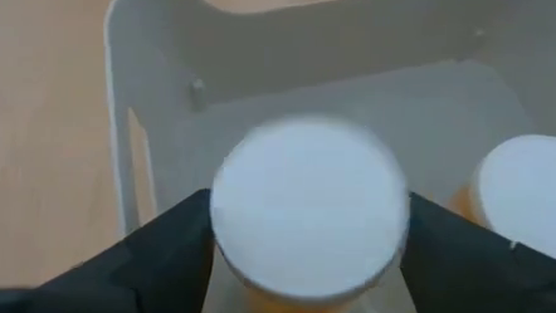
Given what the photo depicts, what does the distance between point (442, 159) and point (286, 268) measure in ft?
0.44

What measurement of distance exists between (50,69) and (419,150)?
0.19 metres

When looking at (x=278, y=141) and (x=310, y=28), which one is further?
(x=310, y=28)

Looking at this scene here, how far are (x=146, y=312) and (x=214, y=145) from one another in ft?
0.42

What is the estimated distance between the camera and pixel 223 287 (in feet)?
0.53

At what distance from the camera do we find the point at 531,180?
0.411 ft

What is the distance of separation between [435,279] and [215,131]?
0.418 ft

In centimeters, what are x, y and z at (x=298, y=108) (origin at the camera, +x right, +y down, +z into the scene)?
(1.0, -2.4, 20.1)

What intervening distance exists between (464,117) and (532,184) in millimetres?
87

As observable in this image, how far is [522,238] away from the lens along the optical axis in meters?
0.12

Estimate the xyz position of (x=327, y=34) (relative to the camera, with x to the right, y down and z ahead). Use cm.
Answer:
(2.3, -5.6, 18.7)

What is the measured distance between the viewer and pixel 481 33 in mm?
212

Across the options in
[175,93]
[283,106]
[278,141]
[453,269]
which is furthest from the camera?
[283,106]

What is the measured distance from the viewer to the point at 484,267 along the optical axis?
70 mm

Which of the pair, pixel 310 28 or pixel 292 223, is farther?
pixel 310 28

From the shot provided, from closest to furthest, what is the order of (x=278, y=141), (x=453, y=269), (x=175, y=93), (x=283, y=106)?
(x=453, y=269) < (x=278, y=141) < (x=175, y=93) < (x=283, y=106)

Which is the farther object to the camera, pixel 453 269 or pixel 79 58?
pixel 79 58

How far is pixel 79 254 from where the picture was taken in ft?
0.54

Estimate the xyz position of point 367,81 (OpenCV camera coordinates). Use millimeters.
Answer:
(46, -39, 212)

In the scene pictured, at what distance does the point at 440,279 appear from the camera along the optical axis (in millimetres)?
83

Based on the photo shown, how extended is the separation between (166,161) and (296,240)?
9.9cm

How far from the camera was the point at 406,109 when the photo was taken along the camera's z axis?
0.21 metres

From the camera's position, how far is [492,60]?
0.714 feet
